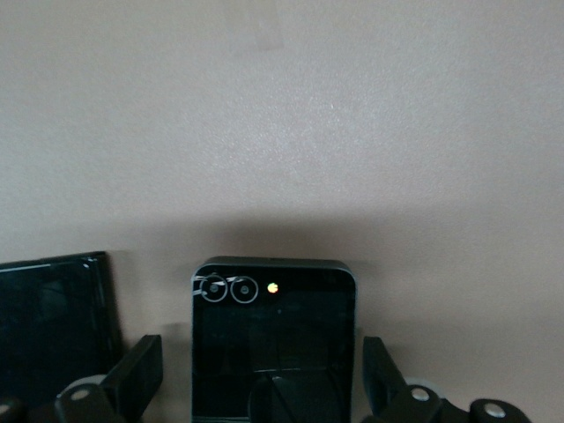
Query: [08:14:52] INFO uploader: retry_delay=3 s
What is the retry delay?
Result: 3 s
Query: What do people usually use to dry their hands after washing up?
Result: A towel
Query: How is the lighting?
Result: Dim, with soft shadows
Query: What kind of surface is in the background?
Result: A plain, beige-grey surface
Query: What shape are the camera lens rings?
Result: The two lens rings are circular.
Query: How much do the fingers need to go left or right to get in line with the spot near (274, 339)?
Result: Centering the tool tip on the spot near (274, 339) calls for a sideways translation of 0.6 cm to the right.
